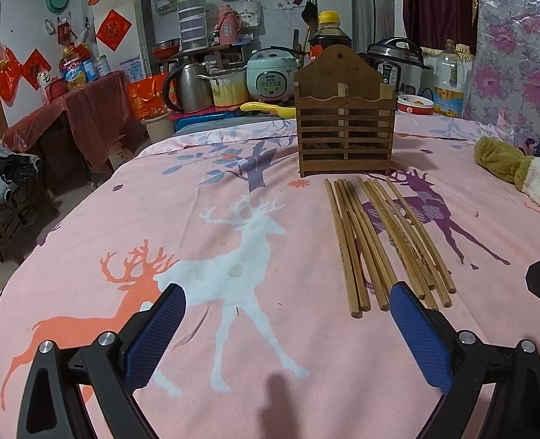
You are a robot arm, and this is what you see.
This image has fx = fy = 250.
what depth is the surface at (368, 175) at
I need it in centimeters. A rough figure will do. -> about 35 centimeters
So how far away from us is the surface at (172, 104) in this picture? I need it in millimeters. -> about 947 millimeters
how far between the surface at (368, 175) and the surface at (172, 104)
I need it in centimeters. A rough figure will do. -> about 93 centimeters
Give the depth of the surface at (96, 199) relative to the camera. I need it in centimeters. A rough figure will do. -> about 39 centimeters
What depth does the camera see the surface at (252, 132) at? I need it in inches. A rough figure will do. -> about 21 inches
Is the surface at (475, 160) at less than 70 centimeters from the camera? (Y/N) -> Y
